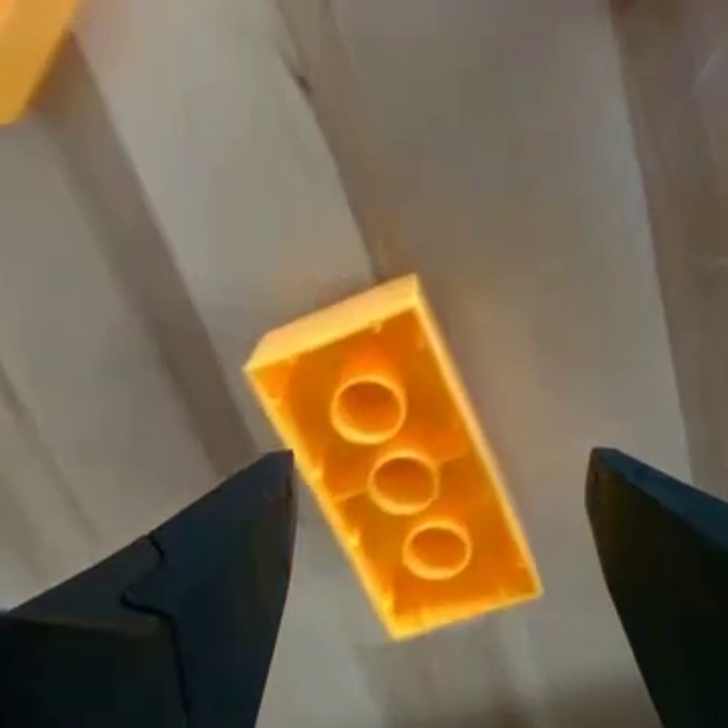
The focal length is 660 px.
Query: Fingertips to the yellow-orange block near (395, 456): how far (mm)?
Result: 11 mm
